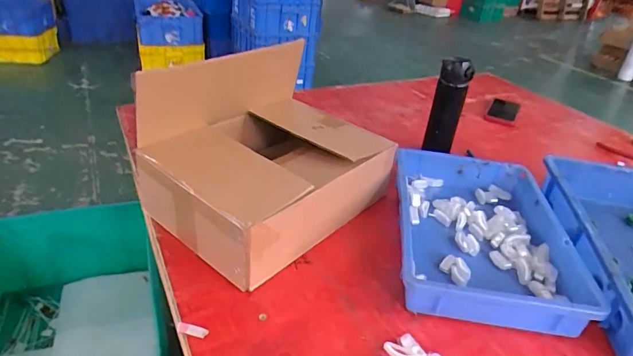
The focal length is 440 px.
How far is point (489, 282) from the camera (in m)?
0.656
